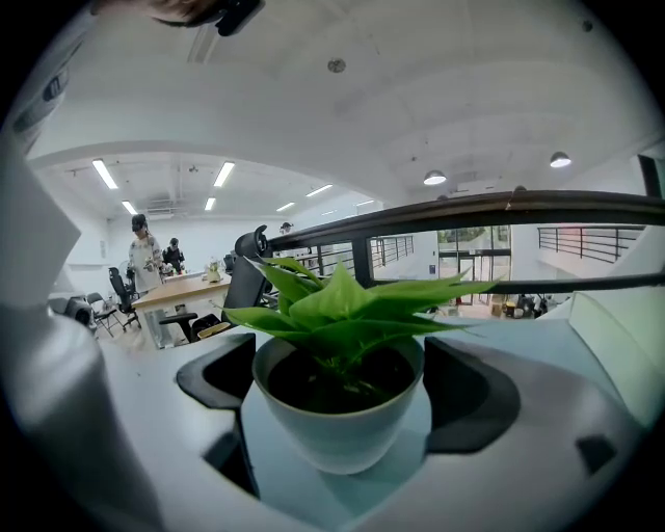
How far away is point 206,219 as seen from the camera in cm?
517.5

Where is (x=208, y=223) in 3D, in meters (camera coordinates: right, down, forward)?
(-5.294, -1.620, 5.278)

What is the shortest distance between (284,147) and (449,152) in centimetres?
449.6

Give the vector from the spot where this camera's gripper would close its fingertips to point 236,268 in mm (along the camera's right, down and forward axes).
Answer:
(-642, -19, 801)

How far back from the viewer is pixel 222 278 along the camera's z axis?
1.21 m

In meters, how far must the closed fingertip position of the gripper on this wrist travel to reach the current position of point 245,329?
0.33

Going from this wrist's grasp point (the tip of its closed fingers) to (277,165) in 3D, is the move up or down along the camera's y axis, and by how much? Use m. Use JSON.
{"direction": "up", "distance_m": 1.418}

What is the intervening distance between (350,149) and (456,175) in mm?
4345

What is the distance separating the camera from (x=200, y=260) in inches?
203.47

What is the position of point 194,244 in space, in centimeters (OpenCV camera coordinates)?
(-567.2, -74.3, 495.9)

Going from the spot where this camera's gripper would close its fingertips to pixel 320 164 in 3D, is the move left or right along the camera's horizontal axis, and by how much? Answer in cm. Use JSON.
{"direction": "left", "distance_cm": 28.7}

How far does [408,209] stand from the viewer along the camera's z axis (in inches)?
16.14

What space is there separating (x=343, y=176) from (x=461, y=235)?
19.200 feet

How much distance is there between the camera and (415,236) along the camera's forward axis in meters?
6.77

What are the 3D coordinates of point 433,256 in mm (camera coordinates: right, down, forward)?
(4457, -333, 6583)

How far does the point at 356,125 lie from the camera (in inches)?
111.26

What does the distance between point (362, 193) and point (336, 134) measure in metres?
1.61

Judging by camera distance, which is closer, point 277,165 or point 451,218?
point 451,218

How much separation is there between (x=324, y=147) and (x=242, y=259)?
104.17 inches

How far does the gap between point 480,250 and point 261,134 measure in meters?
7.88

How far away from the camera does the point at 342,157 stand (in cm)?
284.2

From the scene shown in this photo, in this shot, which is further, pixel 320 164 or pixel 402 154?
pixel 402 154

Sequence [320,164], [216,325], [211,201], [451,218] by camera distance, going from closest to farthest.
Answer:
1. [451,218]
2. [216,325]
3. [320,164]
4. [211,201]

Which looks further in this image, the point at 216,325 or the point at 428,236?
the point at 428,236

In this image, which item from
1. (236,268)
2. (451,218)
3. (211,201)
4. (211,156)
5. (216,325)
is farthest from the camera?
(211,201)

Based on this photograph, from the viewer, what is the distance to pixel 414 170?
460.8 cm

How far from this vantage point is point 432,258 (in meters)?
6.63
